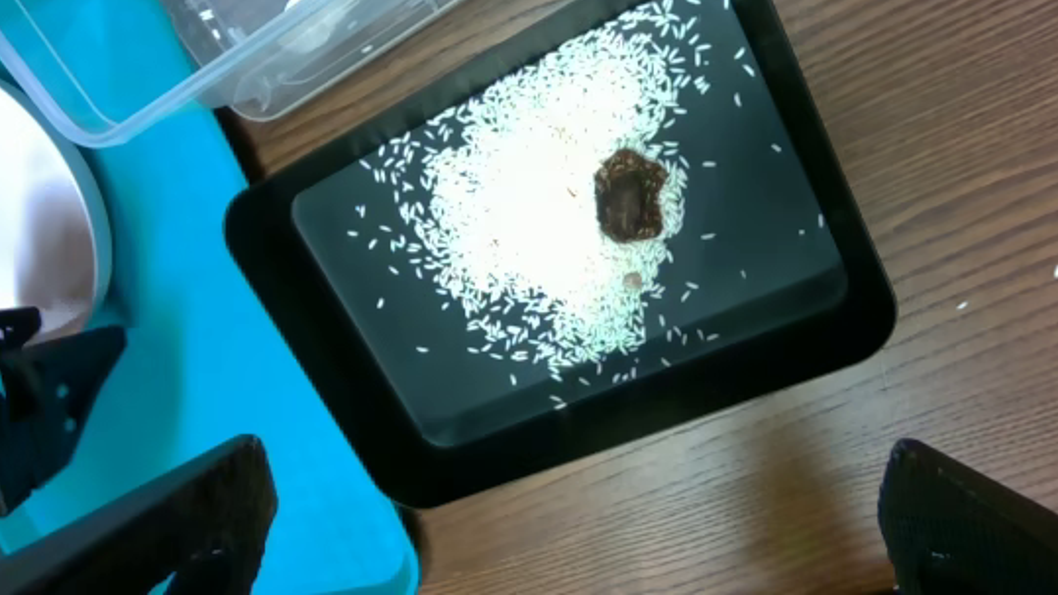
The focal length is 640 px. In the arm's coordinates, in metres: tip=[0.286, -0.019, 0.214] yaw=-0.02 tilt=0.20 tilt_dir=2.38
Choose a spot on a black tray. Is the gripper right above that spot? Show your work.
Black tray: pixel (450, 436)
Going straight down, the gripper lands at: (645, 178)
Error right in the image ≈ -0.108 m
Error up in the image ≈ -0.156 m
Image right, in the arm's axes = (cos(yaw), sin(yaw)) = (cos(-0.02), sin(-0.02)) = (1.000, -0.020)
Image up, in the arm's axes = (-sin(yaw), cos(yaw)) = (0.020, 1.000)
Move = error right * image right + error up * image up = -0.108 * (1.000, -0.020) + (-0.156) * (0.020, 1.000) = (-0.111, -0.154) m
Goal = tip + move = (0.286, -0.019) + (-0.111, -0.154) = (0.175, -0.173) m
Distance to move = sqrt((-0.111)^2 + (-0.154)^2) = 0.190 m
Lined up (within 0.02 m)? 0.190 >= 0.02, so no
